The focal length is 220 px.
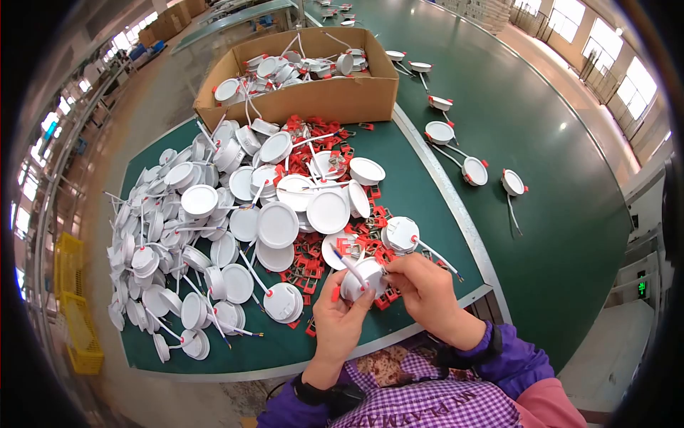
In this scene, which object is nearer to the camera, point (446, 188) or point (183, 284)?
point (183, 284)

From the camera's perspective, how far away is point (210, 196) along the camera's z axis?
1.111 feet

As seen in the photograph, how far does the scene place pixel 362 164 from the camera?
418 millimetres

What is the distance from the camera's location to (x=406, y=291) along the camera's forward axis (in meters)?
0.250

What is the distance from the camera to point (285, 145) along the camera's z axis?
38.4cm

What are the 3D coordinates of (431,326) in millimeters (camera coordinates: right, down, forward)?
(102, 139, 222)

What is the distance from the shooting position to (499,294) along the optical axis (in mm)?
350

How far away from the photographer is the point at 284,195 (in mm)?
352

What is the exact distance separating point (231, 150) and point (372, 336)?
0.419 m

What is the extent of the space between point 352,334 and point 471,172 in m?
0.413

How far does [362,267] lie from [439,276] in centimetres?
9.4

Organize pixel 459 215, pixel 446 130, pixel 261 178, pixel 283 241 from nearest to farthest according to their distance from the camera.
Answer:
pixel 283 241, pixel 261 178, pixel 459 215, pixel 446 130

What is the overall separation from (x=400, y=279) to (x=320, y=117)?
38.3 centimetres

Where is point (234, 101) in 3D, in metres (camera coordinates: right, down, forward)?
(-0.291, -0.285, 0.464)

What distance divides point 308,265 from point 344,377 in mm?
231

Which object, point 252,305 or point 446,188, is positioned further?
point 446,188

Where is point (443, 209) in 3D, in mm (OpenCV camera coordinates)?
(200, -3, 421)

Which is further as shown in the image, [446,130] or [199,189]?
[446,130]

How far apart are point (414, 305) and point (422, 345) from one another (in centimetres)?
21.7

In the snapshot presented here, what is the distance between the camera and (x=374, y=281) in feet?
0.875

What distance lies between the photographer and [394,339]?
32.6 centimetres

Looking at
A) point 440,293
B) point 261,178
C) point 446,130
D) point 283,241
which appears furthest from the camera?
point 446,130

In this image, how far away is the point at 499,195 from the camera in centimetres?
44.8
